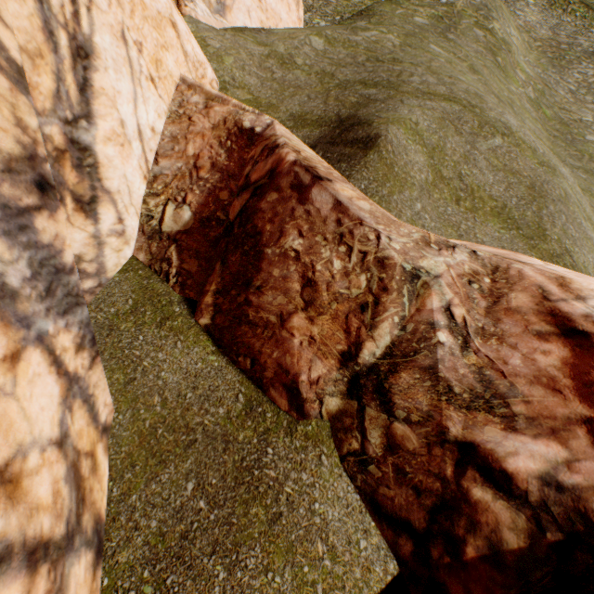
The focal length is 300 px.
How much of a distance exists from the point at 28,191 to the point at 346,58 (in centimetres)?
1473

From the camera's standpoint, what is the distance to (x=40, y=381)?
3.22 meters

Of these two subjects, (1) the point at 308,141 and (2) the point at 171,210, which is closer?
(2) the point at 171,210

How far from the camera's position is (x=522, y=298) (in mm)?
4441

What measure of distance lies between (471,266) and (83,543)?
6.25 m

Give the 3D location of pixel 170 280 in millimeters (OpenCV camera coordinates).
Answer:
(-2541, -326, 5957)

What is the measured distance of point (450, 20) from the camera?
70.3ft

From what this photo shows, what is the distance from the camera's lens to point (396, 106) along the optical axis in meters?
9.48

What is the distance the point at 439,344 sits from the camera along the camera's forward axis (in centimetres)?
407

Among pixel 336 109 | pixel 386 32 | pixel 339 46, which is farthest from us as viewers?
pixel 386 32

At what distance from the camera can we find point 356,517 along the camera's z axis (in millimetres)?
3498

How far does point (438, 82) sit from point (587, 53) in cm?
3782

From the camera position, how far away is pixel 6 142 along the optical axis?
324 cm

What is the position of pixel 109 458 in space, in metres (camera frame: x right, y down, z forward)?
(-2.60, 2.24, 4.11)

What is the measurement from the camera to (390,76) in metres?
11.7

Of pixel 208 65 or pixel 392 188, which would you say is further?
pixel 208 65

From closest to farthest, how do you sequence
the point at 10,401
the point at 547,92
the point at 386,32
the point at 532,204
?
the point at 10,401 → the point at 532,204 → the point at 386,32 → the point at 547,92

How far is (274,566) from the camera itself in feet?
10.5

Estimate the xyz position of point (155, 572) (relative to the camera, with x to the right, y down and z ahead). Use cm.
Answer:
(-157, 306, 330)

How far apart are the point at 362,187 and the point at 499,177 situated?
4415 millimetres

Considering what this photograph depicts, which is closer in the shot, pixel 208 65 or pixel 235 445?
pixel 235 445

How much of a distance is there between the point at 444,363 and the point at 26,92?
6219mm

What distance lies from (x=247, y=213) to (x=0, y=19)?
144 inches
